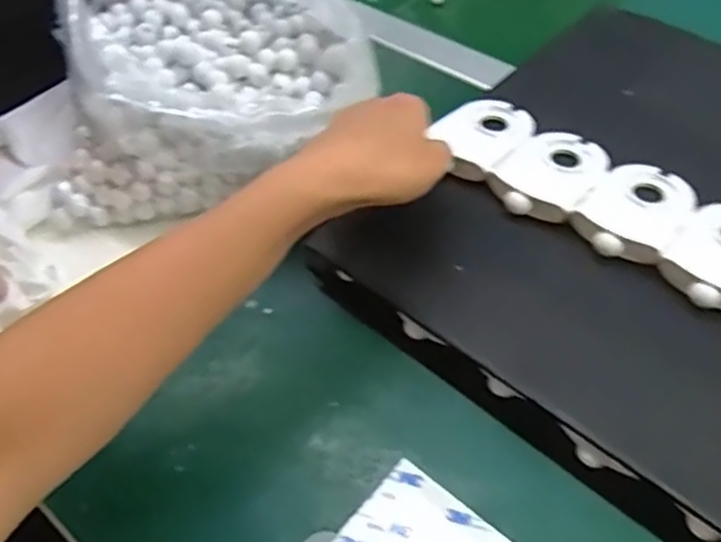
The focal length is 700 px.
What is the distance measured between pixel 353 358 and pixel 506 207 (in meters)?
0.14

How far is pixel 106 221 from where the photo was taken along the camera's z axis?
49.0 cm

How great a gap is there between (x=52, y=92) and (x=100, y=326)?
350 mm

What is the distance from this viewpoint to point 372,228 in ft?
1.50

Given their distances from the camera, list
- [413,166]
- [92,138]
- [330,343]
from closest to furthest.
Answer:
[413,166], [330,343], [92,138]

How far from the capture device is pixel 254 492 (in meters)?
0.38

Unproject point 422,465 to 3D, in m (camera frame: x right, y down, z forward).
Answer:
(0.034, 0.106, 0.379)

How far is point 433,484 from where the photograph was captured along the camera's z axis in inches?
14.59

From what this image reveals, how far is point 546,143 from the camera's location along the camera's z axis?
1.582ft

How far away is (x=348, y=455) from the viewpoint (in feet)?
1.27

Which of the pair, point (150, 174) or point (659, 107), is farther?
point (659, 107)

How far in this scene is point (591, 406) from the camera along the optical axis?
14.80 inches

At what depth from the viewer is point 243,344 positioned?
437 mm

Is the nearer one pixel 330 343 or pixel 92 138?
pixel 330 343

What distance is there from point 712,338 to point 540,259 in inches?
4.13

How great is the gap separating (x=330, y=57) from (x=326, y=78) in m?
0.01

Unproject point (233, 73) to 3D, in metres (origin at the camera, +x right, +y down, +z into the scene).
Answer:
(-0.090, -0.140, 0.495)

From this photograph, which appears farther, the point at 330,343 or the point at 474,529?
the point at 330,343

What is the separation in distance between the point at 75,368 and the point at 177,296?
0.05 m

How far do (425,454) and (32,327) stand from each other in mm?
211

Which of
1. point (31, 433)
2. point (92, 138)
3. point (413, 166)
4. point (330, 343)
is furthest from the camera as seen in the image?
point (92, 138)

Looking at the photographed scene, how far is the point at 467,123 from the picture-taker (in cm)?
49.6

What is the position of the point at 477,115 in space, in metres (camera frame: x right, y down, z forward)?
(0.085, -0.113, 0.507)
